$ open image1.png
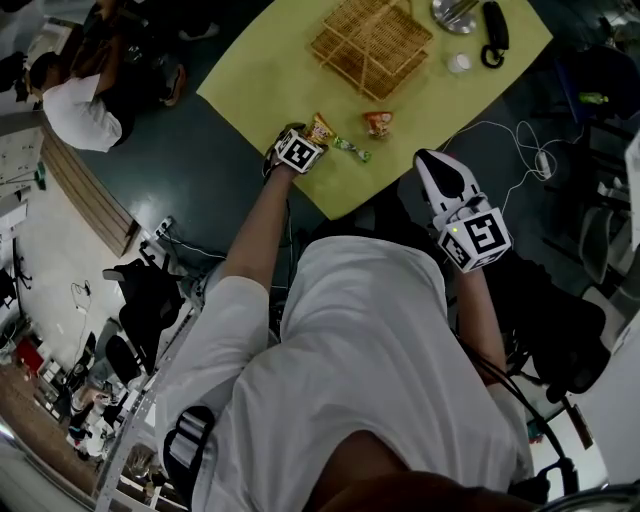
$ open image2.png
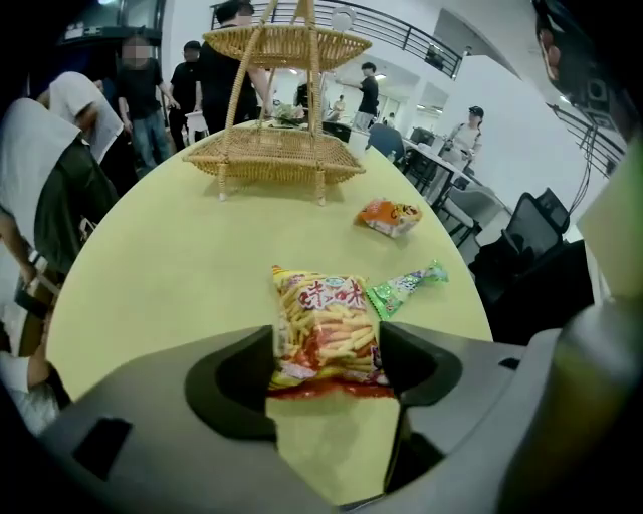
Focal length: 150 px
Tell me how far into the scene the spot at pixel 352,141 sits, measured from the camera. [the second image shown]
15.0 in
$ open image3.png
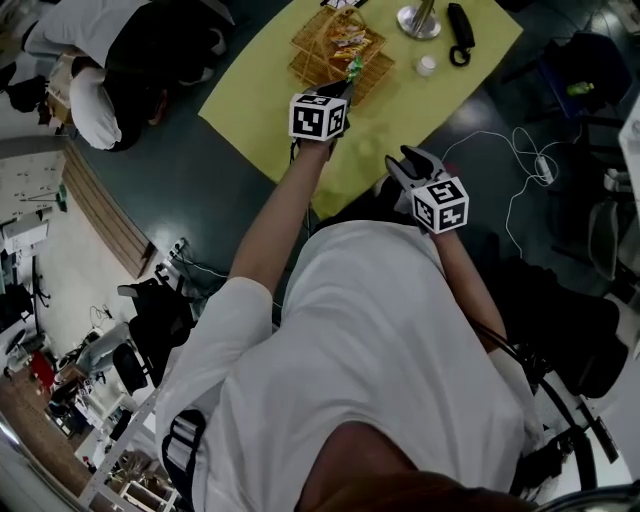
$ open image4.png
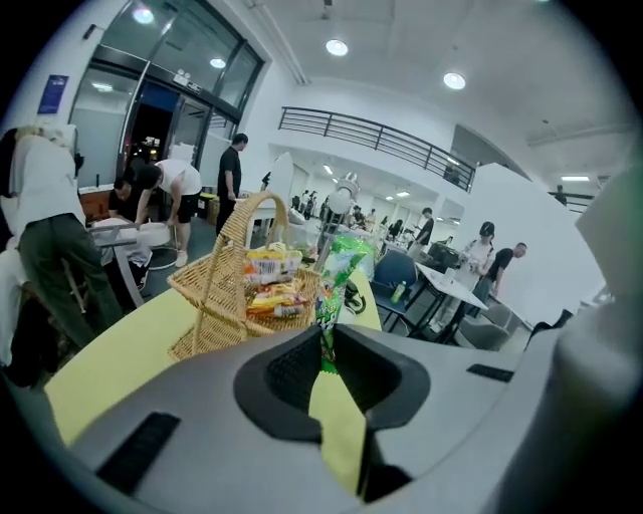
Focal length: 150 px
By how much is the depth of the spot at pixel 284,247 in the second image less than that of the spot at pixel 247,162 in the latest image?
128.1 in
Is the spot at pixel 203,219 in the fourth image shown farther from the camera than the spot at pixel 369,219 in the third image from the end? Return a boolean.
true
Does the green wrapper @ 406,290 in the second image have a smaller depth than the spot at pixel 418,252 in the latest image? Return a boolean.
true
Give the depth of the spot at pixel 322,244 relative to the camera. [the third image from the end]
6.6 in
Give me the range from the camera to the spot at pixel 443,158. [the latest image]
130.6 in
